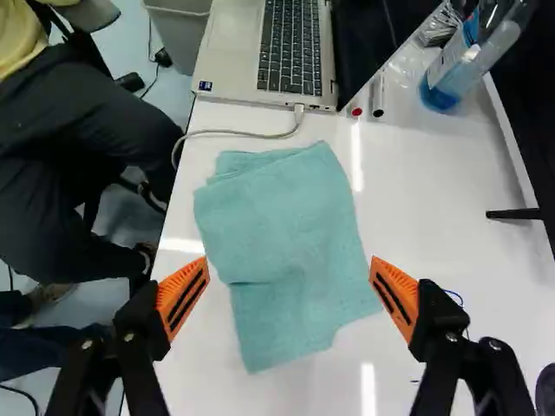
Looking at the laptop located at 277,47 and the bottle located at 464,53, the one further back is the laptop.
Seen from the camera, the green towel located at 283,251 lies at a depth of 22 centimeters.
The green towel located at 283,251 has a width of 17 centimeters.
